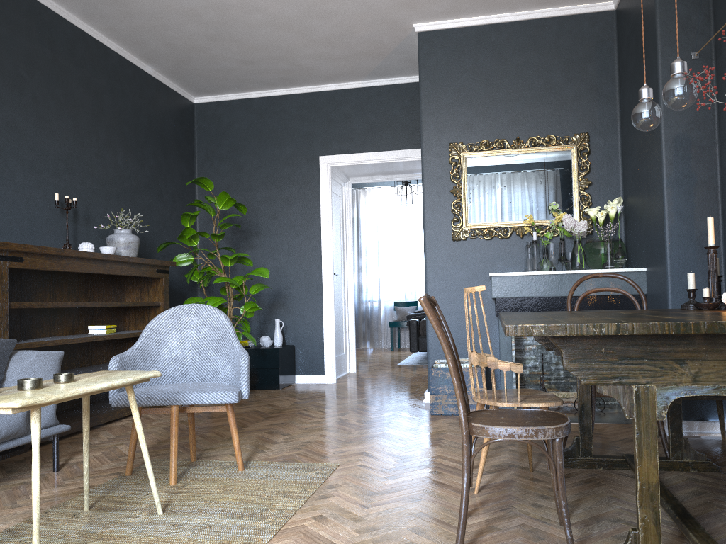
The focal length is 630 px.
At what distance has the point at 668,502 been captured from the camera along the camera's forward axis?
2.21 metres

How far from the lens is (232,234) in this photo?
21.4 ft

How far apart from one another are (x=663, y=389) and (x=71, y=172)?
4.32m

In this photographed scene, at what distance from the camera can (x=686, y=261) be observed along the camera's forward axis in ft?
11.7

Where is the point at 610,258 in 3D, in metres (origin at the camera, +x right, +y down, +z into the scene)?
(1.69, -0.16, 4.29)

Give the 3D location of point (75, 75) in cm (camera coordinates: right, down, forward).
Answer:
(-217, -156, 473)

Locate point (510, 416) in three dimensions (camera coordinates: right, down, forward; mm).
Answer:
(491, 451, 2100)

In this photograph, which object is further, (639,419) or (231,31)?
(231,31)

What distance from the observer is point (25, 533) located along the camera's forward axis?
223cm

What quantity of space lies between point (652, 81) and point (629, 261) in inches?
52.5

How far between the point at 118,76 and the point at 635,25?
4019mm

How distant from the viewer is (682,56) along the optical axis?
3602 millimetres

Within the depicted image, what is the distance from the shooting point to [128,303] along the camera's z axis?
4635 mm

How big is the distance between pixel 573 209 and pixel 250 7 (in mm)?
2837

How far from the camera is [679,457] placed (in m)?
2.83

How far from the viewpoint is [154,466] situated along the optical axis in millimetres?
3131

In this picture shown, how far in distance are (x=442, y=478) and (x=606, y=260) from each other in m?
2.25

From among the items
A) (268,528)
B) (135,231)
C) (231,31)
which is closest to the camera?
(268,528)

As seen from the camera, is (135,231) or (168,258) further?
(168,258)

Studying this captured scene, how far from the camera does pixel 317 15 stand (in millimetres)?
4816

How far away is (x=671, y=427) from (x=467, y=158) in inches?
106

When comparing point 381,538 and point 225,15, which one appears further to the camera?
point 225,15

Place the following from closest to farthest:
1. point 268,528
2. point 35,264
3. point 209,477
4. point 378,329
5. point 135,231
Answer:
point 268,528 → point 209,477 → point 35,264 → point 135,231 → point 378,329
